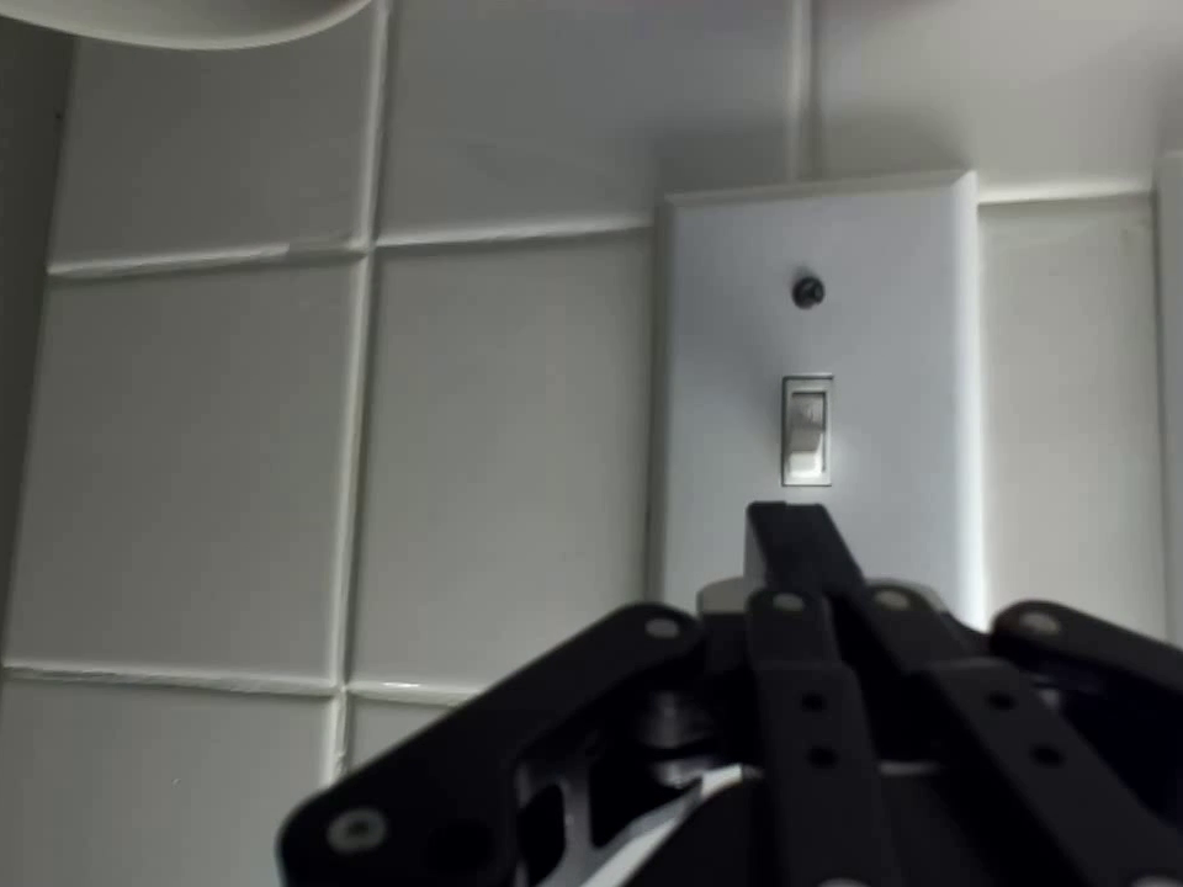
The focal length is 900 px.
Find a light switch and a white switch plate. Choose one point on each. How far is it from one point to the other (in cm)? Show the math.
Light switch: at (807, 392), depth ≈ 19.2 cm
White switch plate: at (879, 232), depth ≈ 19.4 cm
Gap across the image ≈ 3.8 cm
Depth gap = 19.4 - 19.2 = 0.2 cm
Straight-line distance = √(gap across the image² + depth gap²) = √(3.8² + 0.2²) = 3.8 cm
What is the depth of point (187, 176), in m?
0.250
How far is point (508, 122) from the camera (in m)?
0.225
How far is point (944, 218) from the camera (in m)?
0.191
